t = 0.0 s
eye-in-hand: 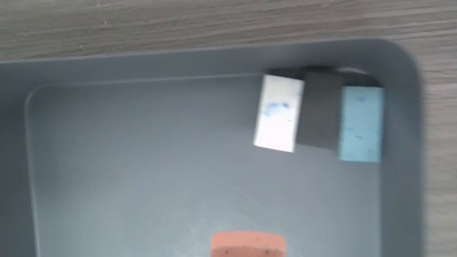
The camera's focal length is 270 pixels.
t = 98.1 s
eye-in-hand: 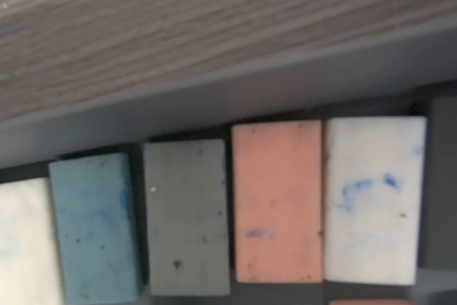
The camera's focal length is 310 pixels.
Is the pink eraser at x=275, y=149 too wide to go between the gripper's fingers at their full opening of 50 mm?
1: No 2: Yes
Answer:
1: No
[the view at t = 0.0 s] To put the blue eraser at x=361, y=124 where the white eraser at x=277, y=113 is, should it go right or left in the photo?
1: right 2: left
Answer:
2: left
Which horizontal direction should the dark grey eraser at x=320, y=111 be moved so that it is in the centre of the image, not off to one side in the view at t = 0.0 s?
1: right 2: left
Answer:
2: left
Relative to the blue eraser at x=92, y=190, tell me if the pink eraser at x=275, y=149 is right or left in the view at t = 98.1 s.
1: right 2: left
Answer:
1: right
